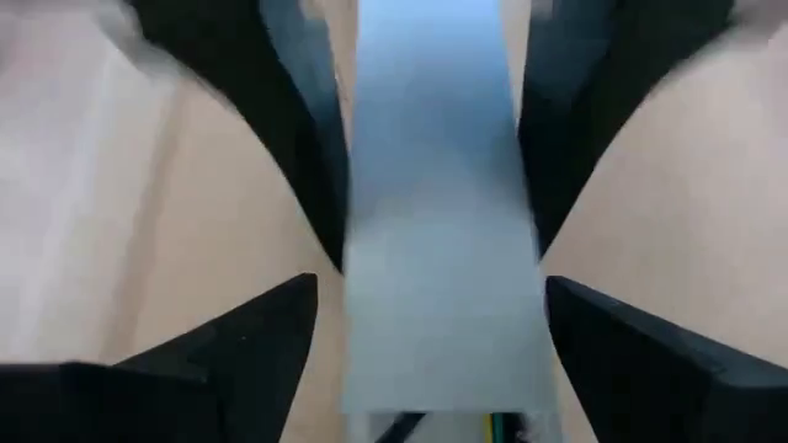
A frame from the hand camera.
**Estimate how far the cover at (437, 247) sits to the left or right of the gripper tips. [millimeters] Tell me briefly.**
About 1 millimetre right, I think.

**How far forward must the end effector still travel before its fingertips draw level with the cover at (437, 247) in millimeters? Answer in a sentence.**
The cover at (437, 247) is 5 millimetres ahead.

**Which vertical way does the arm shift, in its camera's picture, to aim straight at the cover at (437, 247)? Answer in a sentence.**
Shift up.

